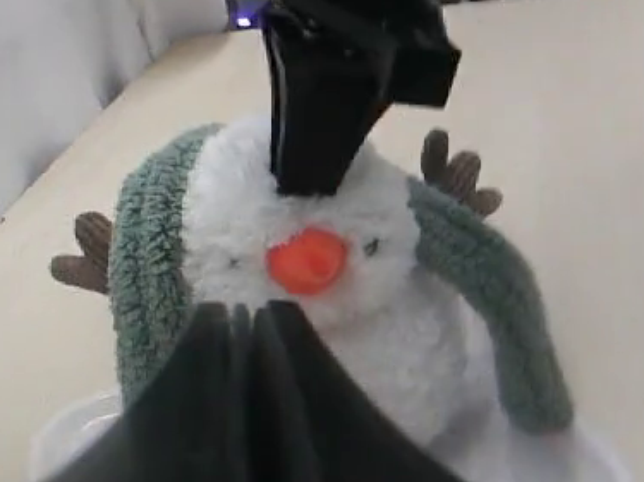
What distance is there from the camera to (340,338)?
0.371 metres

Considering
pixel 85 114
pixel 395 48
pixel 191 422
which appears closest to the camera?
pixel 191 422

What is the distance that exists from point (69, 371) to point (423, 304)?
257mm

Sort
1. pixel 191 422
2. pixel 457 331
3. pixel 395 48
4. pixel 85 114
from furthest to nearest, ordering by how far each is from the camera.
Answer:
1. pixel 85 114
2. pixel 457 331
3. pixel 395 48
4. pixel 191 422

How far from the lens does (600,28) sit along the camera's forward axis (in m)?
0.835

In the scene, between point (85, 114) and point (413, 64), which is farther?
point (85, 114)

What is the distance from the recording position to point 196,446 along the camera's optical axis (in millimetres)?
76

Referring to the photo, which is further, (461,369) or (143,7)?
(143,7)

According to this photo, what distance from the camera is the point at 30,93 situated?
30.85 inches

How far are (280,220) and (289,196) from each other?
0.011m

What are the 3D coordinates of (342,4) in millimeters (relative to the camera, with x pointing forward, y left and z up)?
(304, -8, 86)

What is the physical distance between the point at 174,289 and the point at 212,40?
759 mm

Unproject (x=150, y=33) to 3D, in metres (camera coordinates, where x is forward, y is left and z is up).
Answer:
(1.004, 0.209, 0.253)

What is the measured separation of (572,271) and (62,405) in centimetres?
31.5

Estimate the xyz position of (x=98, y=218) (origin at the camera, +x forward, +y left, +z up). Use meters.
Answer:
(0.406, 0.109, 0.011)

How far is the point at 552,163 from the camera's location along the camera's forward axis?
0.635 meters

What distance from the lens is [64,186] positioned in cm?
76.4

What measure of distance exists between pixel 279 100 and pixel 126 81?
26.49 inches

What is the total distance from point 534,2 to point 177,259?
2.317ft

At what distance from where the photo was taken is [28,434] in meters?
0.490

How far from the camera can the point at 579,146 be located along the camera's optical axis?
65.0 cm

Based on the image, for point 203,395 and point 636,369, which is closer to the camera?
point 203,395

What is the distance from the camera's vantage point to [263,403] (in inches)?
3.64
